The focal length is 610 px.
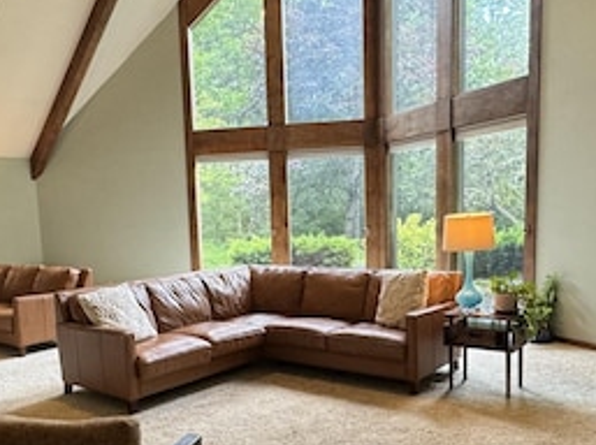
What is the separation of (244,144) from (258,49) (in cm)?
117

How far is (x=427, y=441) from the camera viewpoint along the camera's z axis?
135 inches

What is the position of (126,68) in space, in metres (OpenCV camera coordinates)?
(-2.34, -2.02, 8.25)

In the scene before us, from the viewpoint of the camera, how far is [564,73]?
18.0 feet

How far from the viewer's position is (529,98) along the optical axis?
575 cm

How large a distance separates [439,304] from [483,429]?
1.25 meters

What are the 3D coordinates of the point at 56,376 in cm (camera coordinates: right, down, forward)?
(-207, 133, 493)

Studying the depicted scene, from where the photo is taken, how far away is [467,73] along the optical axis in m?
6.37

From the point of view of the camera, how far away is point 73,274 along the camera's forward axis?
6.44m

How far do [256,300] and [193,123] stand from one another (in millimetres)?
3132

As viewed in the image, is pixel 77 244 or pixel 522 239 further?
pixel 77 244

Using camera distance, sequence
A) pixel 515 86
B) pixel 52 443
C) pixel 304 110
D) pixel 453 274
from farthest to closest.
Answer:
pixel 304 110, pixel 515 86, pixel 453 274, pixel 52 443

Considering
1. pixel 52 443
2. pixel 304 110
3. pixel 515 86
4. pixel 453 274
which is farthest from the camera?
pixel 304 110

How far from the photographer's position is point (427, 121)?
6541mm

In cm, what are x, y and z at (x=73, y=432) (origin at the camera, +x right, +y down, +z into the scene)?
(-69, 65, 175)

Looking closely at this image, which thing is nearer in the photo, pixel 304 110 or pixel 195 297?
pixel 195 297

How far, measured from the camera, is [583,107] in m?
5.39

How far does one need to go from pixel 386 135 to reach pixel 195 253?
2.83 meters

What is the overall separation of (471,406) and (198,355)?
1.94 meters

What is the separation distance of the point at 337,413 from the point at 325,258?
3.59 m

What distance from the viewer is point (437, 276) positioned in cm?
494

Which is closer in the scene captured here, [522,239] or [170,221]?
[522,239]

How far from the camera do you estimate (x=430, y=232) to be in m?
6.64
